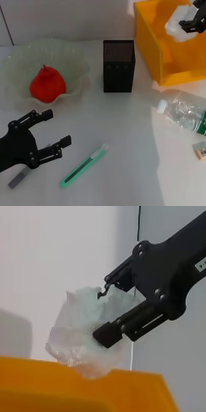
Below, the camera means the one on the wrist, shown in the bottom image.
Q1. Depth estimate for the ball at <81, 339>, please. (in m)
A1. 0.530

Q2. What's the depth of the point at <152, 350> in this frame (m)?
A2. 0.922

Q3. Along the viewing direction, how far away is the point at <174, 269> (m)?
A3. 0.495

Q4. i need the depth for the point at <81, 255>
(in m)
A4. 0.786

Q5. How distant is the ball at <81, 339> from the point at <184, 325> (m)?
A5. 0.393

